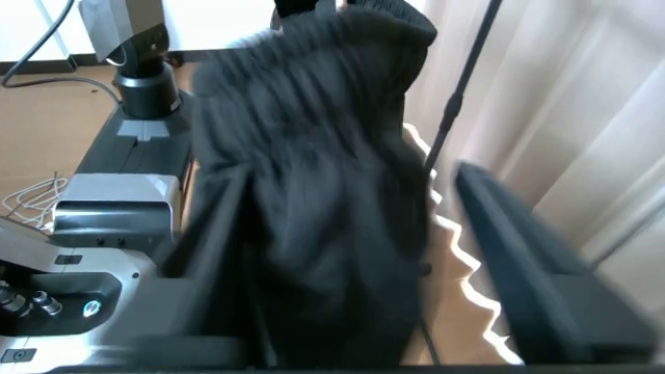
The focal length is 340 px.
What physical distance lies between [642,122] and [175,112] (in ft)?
2.934

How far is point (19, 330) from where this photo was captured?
334 mm

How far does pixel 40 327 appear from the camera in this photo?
13.43 inches

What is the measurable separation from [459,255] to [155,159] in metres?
1.249

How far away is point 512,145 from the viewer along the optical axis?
1.025m

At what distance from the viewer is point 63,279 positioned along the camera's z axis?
371mm

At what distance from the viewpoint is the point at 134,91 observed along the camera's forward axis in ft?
1.624

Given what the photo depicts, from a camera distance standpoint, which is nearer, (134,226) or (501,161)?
(134,226)

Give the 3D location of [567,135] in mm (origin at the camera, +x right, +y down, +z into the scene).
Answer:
(604, -133, 839)

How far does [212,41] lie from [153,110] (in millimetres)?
1959

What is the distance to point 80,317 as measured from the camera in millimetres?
358

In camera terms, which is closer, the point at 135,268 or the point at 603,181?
the point at 135,268

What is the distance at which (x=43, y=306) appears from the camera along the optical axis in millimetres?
349

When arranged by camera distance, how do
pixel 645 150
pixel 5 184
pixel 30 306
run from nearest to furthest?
pixel 30 306 < pixel 645 150 < pixel 5 184

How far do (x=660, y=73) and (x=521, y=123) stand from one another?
1.185 feet

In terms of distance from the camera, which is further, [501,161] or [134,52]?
[501,161]

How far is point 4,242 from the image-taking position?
345 millimetres

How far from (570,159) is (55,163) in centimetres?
214.7

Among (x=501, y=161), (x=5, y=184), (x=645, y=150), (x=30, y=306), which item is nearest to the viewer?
(x=30, y=306)

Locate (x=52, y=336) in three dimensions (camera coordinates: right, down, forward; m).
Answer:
(-0.283, 0.151, 0.332)

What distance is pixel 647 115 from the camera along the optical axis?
2.138ft

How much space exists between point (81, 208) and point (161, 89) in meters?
0.208

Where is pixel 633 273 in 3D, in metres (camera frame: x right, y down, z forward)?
(0.680, 0.194, 0.738)
